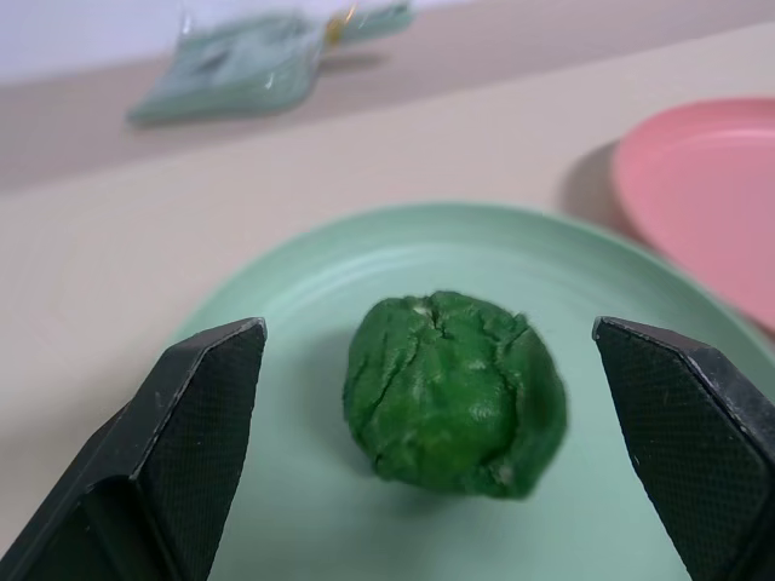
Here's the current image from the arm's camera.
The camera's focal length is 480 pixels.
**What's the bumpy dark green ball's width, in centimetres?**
5.9

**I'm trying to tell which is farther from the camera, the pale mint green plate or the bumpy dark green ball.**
pale mint green plate

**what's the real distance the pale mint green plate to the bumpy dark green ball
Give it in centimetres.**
10.0

